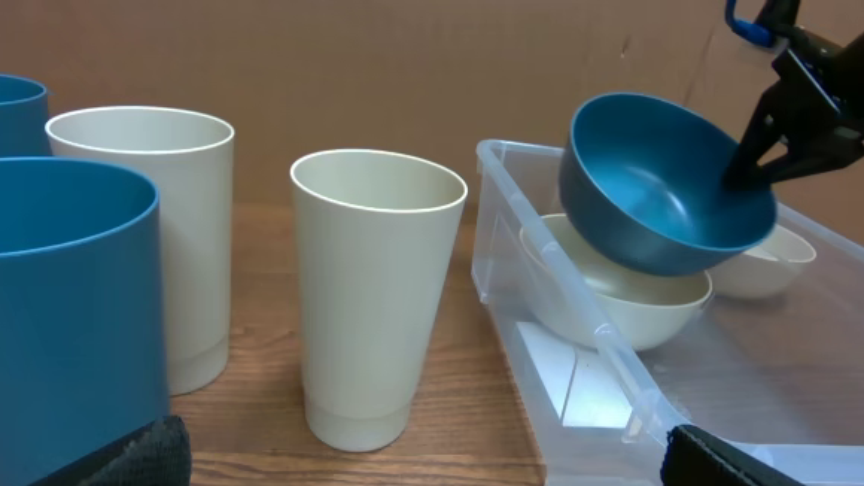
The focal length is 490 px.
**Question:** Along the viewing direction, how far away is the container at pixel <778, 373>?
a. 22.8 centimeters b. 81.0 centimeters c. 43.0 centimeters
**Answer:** c. 43.0 centimeters

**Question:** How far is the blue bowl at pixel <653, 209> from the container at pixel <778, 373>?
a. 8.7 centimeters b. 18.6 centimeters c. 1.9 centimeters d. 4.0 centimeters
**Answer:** b. 18.6 centimeters

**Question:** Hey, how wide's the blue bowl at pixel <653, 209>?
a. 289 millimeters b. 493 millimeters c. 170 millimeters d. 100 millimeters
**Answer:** c. 170 millimeters

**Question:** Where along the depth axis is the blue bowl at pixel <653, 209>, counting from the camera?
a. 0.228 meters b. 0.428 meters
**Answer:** b. 0.428 meters

